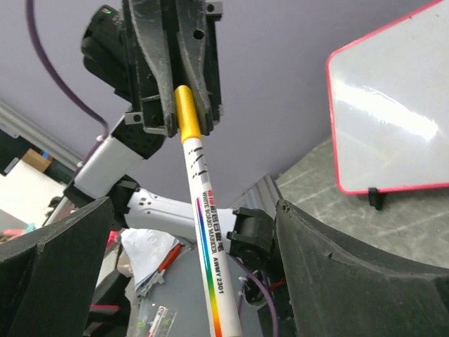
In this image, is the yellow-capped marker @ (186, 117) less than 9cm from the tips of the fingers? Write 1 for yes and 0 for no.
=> 1
